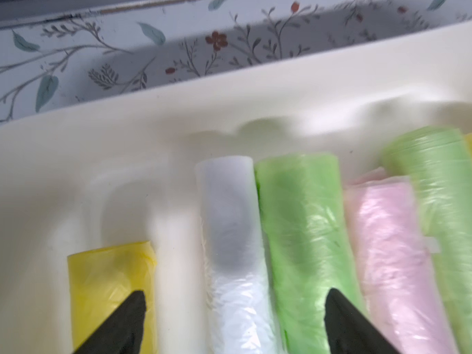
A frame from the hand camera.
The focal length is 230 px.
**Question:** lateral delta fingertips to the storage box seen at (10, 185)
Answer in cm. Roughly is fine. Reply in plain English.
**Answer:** That's 13 cm left.

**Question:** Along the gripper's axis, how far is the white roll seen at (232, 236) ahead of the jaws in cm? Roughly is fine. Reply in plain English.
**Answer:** About 4 cm, forward only.

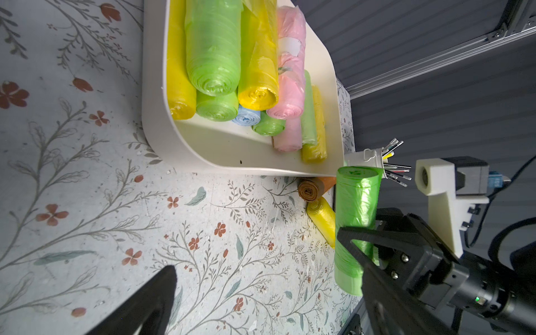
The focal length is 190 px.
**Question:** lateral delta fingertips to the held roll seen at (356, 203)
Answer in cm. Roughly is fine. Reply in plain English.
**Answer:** That's 9 cm right.

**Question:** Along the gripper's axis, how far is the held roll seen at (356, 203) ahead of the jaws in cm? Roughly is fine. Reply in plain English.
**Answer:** About 10 cm, forward only.

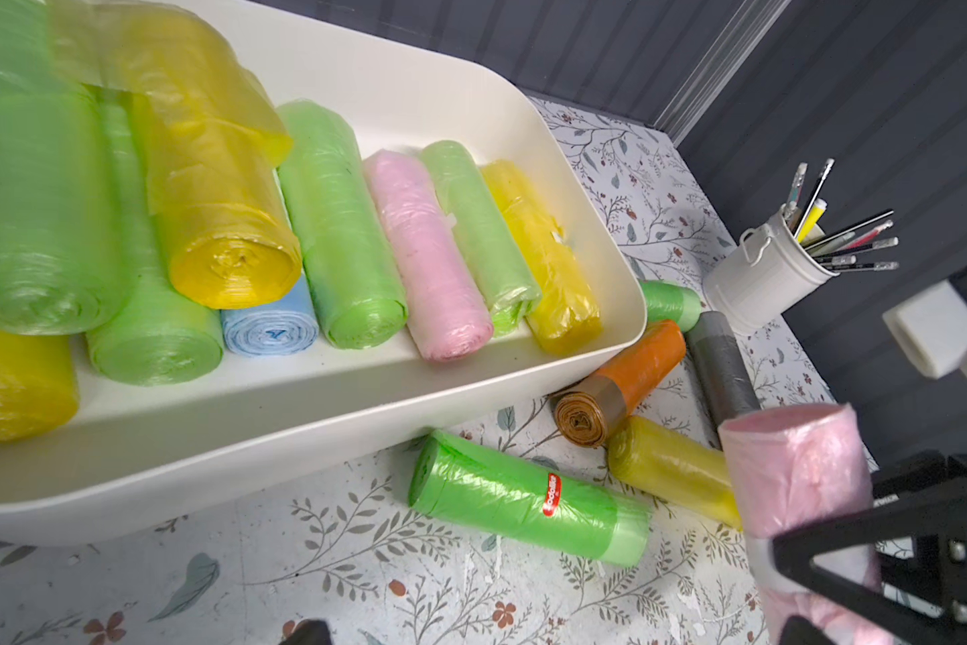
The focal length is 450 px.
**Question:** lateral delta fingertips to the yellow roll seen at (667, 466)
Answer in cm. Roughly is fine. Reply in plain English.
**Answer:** That's 8 cm right.

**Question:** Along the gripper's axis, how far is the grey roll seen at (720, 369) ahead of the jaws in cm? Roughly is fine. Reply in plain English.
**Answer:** About 33 cm, forward only.

